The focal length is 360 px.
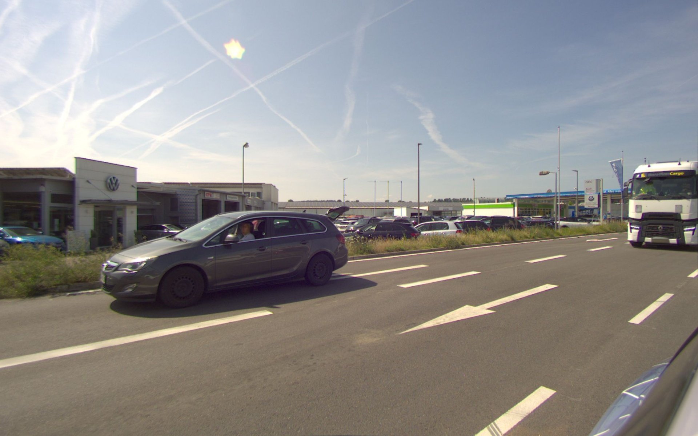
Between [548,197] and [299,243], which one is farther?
[548,197]

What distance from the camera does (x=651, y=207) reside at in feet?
53.0

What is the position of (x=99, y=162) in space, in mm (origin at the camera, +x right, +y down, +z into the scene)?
(-14355, -2894, 21162)

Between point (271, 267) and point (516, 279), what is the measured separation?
216 inches

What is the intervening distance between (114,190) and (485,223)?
2244 centimetres

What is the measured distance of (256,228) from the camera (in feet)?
23.2

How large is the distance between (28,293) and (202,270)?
3.39 metres

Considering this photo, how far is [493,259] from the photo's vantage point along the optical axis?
37.8ft

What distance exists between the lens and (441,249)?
1413 cm

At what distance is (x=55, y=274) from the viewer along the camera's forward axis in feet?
21.8

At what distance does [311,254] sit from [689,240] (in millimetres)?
17247

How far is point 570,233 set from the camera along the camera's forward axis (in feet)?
78.1

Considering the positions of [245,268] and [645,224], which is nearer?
[245,268]

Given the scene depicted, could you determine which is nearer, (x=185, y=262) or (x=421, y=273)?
(x=185, y=262)

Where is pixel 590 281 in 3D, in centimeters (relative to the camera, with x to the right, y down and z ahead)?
(554, 146, 813)

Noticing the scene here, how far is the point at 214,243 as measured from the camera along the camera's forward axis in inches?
235

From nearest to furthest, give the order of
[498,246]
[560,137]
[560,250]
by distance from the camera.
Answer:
[560,250], [498,246], [560,137]

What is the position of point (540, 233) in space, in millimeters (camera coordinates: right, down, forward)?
(11325, 1066, 20879)

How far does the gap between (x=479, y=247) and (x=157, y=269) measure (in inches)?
508

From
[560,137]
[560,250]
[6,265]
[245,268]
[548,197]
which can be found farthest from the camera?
[548,197]

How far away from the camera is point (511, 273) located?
29.5ft

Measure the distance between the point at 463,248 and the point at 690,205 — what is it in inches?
390

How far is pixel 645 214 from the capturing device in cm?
1633
